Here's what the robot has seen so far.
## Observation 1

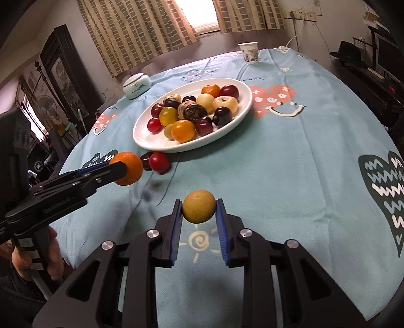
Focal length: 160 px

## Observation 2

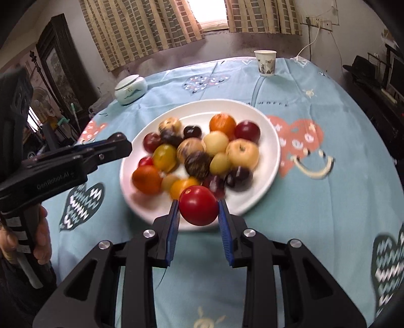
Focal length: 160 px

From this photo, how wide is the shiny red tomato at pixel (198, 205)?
~1.1 inches
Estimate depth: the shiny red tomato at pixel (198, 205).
~4.2 inches
